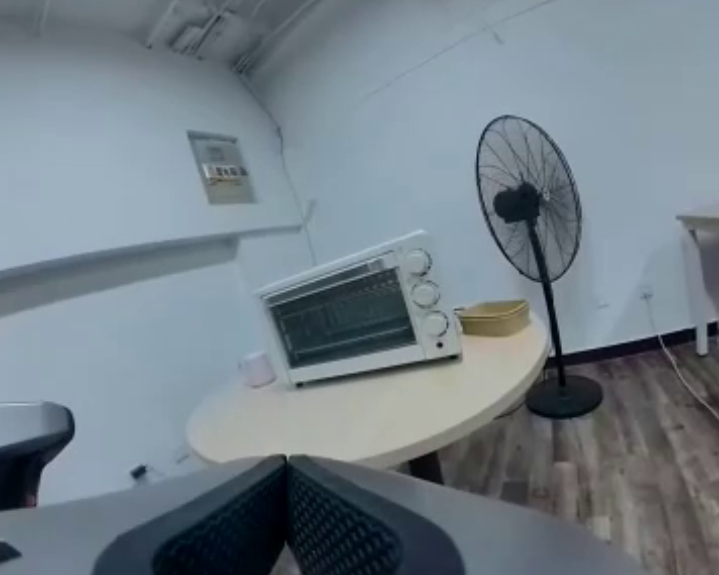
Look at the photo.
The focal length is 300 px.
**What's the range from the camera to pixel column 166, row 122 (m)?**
I'd estimate 1.497 meters.

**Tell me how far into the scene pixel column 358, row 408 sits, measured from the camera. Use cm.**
Roughly 52.7 centimeters from the viewpoint.

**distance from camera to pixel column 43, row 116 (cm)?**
Somewhere near 87.6 centimeters.

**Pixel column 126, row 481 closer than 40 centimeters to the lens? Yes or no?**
no

